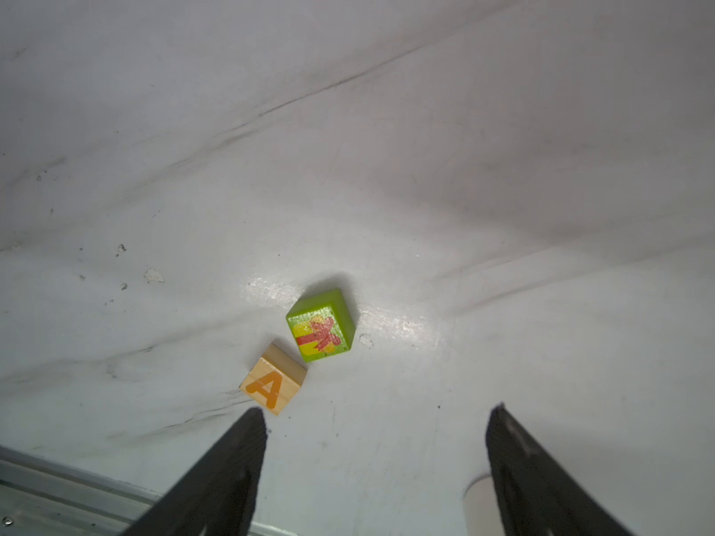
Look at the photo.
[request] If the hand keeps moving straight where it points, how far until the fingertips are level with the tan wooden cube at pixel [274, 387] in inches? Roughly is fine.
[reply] 3
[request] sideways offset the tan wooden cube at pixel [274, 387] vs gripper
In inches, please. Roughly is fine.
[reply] left by 2
